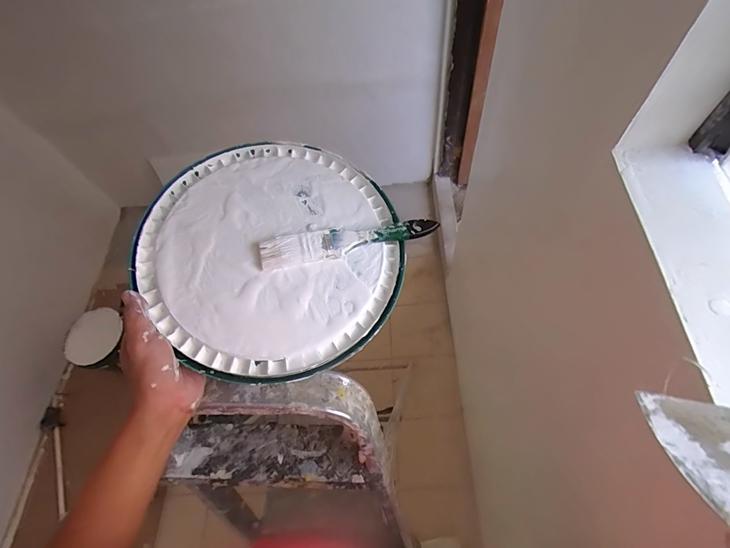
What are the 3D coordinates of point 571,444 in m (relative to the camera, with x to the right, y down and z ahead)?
(0.885, 0.729, 1.563)

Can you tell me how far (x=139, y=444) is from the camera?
1.119 ft

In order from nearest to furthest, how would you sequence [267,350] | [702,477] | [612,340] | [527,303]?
[702,477] → [267,350] → [612,340] → [527,303]

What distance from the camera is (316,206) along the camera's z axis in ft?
1.478

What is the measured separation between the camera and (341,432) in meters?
0.524

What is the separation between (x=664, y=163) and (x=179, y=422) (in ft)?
1.961

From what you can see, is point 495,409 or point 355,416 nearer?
point 355,416

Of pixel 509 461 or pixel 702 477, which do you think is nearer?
pixel 702 477

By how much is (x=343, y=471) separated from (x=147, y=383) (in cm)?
27.8

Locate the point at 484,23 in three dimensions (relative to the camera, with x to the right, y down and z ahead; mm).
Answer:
(516, -1078, 1571)

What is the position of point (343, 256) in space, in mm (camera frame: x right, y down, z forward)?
(-25, -20, 418)

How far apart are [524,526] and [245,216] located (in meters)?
1.832

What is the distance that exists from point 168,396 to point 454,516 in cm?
171.2

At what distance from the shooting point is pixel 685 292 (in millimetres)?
346

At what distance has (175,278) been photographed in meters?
0.394

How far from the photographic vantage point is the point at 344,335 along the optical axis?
388 mm

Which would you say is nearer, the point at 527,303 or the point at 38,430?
the point at 527,303

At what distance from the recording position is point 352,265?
42.2 cm

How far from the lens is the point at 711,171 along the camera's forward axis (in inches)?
16.16

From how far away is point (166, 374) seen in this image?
346 millimetres

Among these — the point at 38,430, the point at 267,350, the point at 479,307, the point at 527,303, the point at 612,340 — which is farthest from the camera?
the point at 38,430

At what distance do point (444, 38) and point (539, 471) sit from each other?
1.987 metres

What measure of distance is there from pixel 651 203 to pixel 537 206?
1.134 metres
